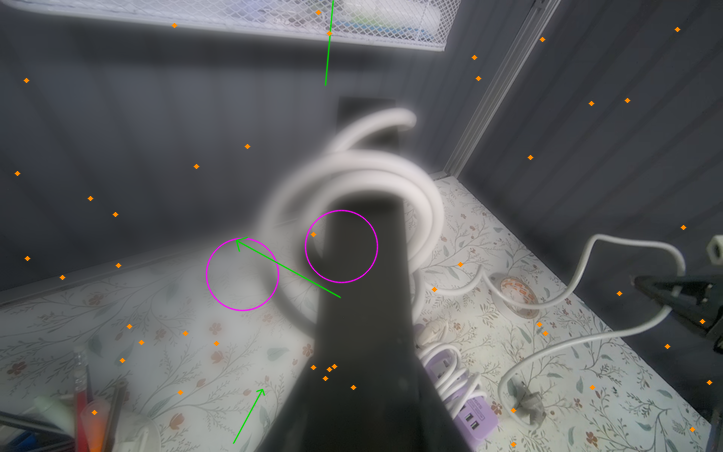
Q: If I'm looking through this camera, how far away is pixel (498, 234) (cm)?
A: 67.0cm.
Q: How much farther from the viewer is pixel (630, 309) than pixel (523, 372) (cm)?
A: 10.2cm.
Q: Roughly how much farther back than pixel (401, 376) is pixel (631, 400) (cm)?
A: 39.5cm.
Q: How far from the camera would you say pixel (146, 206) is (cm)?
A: 40.1cm.
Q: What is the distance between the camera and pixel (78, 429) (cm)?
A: 21.0cm.
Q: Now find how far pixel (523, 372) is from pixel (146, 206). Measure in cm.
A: 68.9cm.
